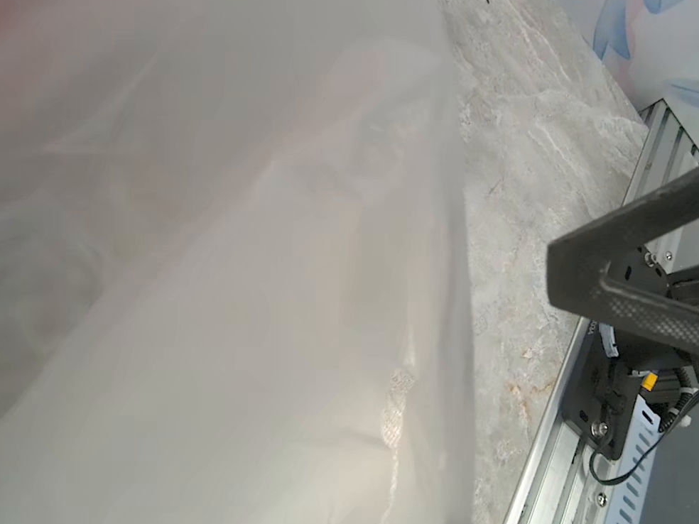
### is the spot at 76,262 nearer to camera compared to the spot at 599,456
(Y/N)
Y

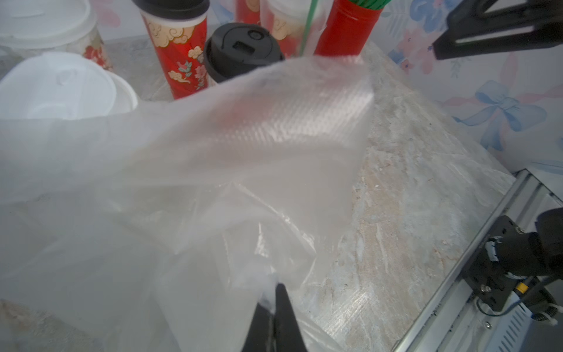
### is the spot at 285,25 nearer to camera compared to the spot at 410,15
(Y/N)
Y

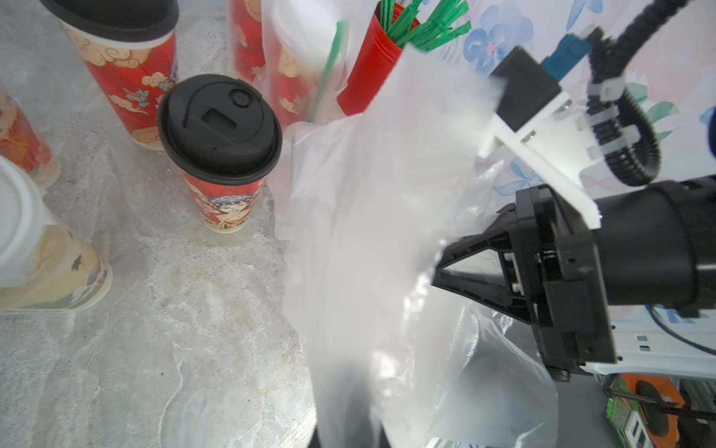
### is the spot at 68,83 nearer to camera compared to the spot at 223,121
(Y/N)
N

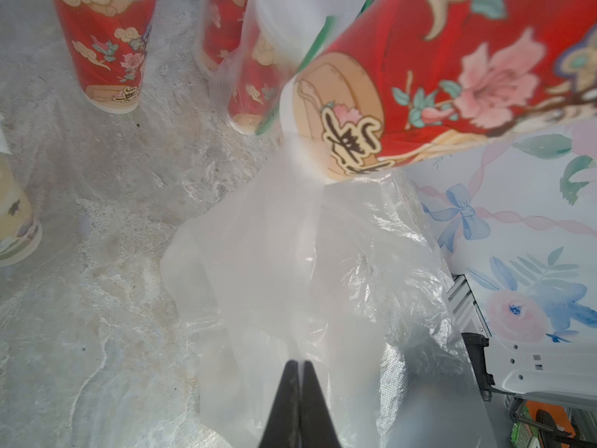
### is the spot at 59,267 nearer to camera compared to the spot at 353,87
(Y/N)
N

